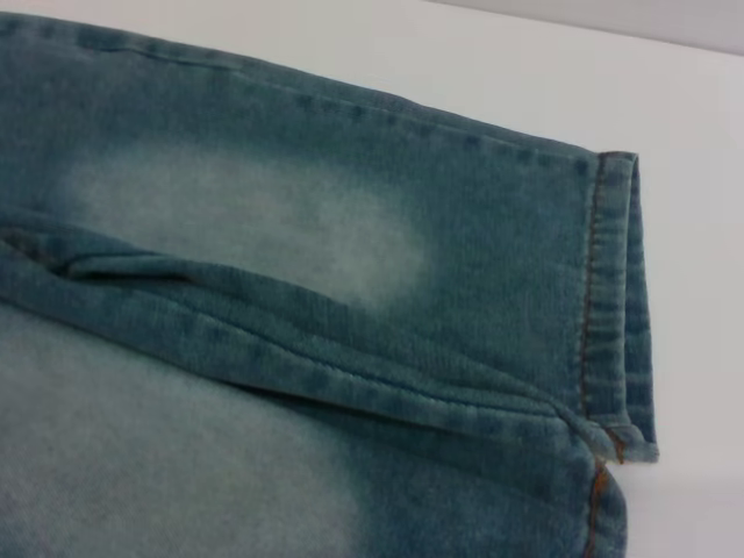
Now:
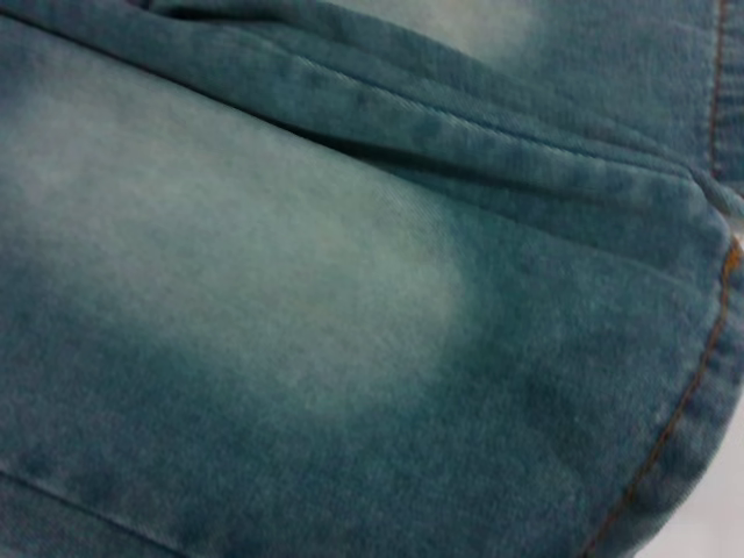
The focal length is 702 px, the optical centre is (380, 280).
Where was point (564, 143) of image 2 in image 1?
[440, 388]
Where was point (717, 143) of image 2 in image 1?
[587, 377]
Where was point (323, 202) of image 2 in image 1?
[227, 441]
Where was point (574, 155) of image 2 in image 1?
[447, 404]
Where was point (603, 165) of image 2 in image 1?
[474, 412]
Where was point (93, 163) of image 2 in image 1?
[11, 410]
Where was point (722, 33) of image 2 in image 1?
[591, 271]
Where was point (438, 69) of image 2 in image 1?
[331, 320]
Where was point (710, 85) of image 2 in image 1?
[581, 321]
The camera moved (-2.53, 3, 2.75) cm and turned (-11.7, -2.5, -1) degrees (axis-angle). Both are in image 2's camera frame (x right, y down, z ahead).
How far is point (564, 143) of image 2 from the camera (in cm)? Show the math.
Match in image 1: (440, 388)
Lens distortion: small
With the camera's turn undone = (440, 388) rotated by (11.7, 2.5, 1) degrees = (470, 245)
Shift in y = 245 - 143 = 102 px
Pixels from centre = 245 - 280 = -35 px
Depth = (focal length * move down - pixels from centre * move ahead) / shift = (702 * 3 - (-35) * 2.75) / 102 = (2106 - (-96.25)) / 102 = 2202.25 / 102 = 21.6 cm
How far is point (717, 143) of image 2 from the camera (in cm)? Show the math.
Match in image 1: (587, 377)
Lens distortion: small
With the camera's turn undone = (587, 377) rotated by (11.7, 2.5, 1) degrees = (619, 237)
Shift in x = 619 - 717 = -98 px
Pixels from centre = 619 - 380 = 239 px
Depth = (focal length * move right - pixels from centre * move ahead) / shift = (702 * (-2.53) - 239 * 2.75) / (-98) = (-1776.06 - 657.25) / (-98) = -2433.31 / (-98) = 24.8 cm
